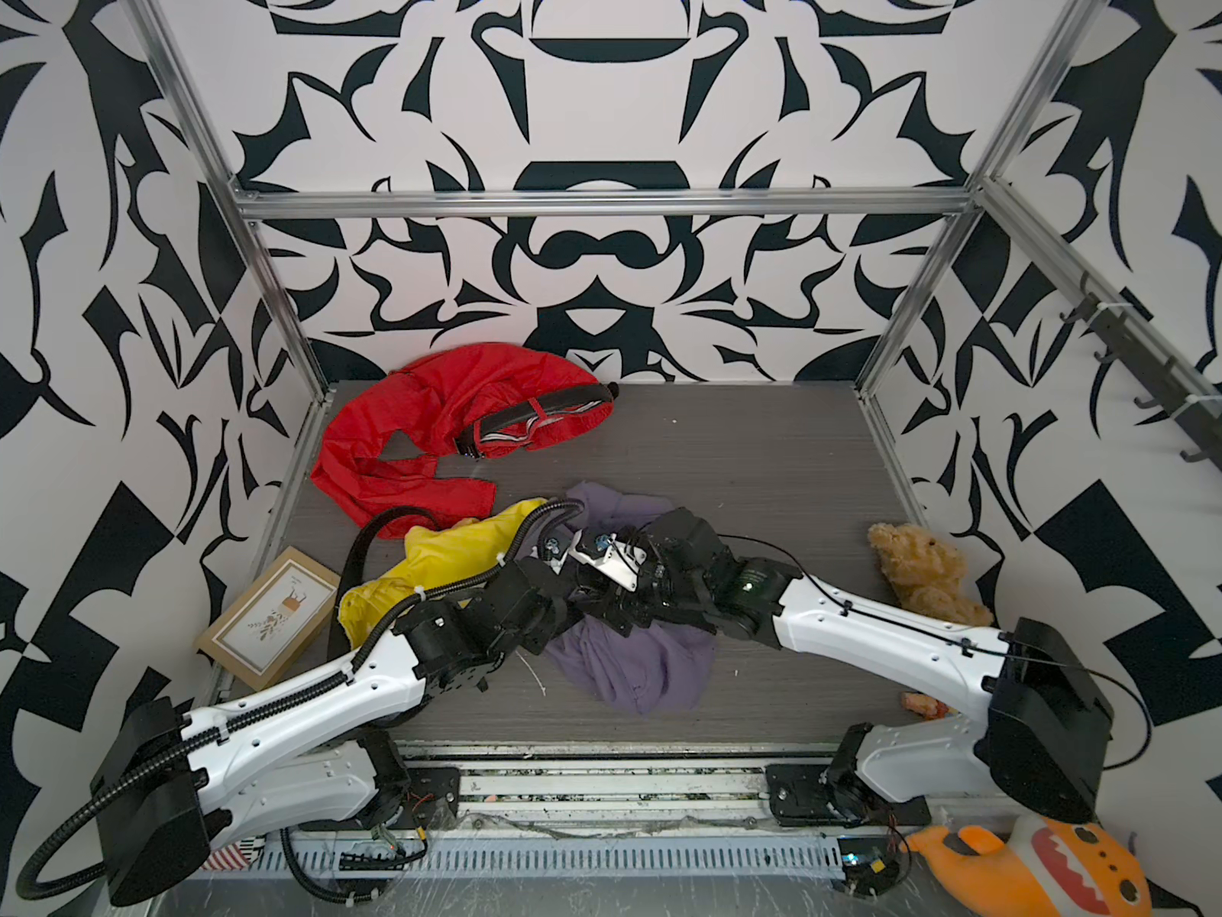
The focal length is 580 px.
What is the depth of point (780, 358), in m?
1.229
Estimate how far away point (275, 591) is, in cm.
92.6
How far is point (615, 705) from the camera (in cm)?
76.8
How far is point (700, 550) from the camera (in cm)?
60.2
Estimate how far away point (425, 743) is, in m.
0.807
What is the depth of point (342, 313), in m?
1.123
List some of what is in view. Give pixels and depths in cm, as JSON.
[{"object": "black belt in red trousers", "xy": [468, 443], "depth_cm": 103.7}, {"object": "white cable duct", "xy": [530, 856], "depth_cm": 71.7}, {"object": "framed picture", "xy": [268, 622], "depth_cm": 89.5}, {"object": "orange monster plush toy", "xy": [1041, 867], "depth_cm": 64.9}]
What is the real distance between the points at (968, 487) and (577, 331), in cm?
74.4
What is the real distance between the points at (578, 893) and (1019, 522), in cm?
80.2
